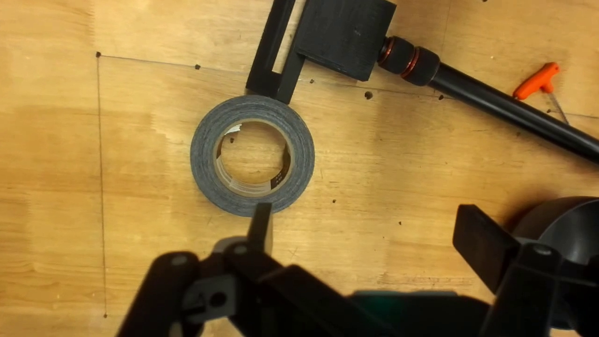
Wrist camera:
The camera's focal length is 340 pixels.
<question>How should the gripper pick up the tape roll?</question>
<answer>Grip it gently across its outer sides, or by one wall of the ring, so it isn't squashed.</answer>
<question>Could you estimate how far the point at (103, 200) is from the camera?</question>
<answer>~39.1 centimeters</answer>
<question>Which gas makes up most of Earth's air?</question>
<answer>Nitrogen.</answer>
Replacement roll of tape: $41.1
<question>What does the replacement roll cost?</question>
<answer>The replacement roll costs $41.1.</answer>
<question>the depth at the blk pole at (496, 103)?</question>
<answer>~37.7 centimeters</answer>
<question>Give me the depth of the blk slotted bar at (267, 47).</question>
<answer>~34.2 centimeters</answer>
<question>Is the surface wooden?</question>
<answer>Yes, it looks like wood.</answer>
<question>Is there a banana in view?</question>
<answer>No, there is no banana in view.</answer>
